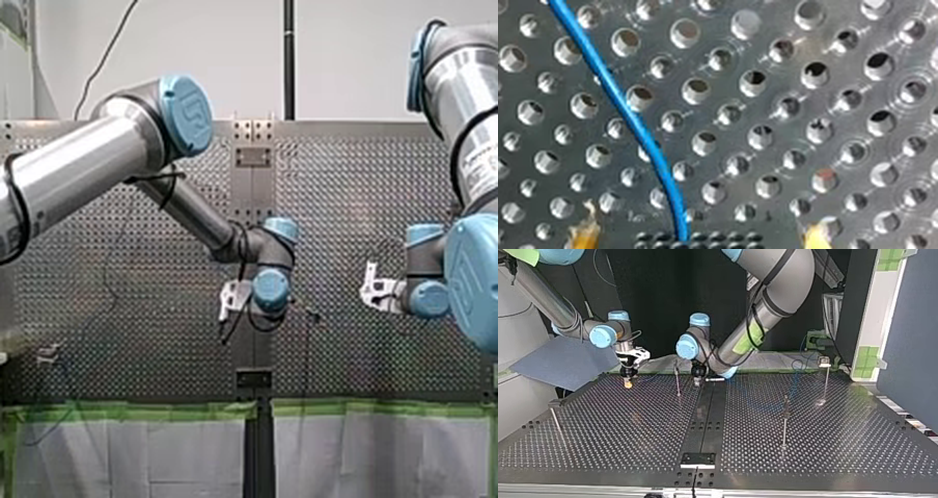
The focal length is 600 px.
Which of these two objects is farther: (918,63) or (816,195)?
(816,195)

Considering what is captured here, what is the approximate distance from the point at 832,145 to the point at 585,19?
0.094 m

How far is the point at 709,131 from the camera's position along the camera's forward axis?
21.3 centimetres

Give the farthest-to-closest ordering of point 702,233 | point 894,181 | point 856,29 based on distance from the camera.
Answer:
point 894,181 > point 856,29 > point 702,233

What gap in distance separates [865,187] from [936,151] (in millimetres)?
27

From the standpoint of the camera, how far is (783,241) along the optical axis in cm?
12.1

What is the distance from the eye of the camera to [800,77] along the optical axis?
204mm

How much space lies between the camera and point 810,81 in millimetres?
206

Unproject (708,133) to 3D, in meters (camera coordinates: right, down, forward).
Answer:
(-0.004, 0.003, 0.219)

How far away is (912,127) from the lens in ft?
0.685

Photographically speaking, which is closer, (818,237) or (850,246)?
(818,237)

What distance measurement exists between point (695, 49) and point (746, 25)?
18mm

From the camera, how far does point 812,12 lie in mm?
195

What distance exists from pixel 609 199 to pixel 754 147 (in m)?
0.061

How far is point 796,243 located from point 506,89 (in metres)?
0.133

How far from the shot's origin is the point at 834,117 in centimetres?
20.9

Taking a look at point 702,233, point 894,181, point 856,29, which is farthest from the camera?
point 894,181

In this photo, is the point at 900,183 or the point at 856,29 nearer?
the point at 856,29

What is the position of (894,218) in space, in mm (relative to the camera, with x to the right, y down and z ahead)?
(65, 35, 225)

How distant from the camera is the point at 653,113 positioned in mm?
212

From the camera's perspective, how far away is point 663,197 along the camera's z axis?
0.227 metres

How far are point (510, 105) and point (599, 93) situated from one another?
0.108 feet

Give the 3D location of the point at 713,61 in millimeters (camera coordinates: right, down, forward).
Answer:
(-1, -21, 203)
